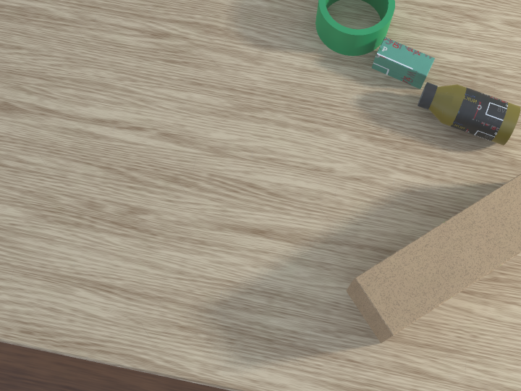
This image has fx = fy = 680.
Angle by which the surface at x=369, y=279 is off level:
0°
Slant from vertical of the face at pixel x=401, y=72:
0°
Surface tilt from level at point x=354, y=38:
89°
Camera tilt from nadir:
19°
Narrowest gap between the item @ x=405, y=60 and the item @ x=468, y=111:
5 millimeters
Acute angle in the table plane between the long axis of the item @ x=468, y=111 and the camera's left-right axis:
22°
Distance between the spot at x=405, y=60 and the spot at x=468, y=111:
98 millimeters
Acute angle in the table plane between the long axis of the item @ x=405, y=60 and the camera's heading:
64°
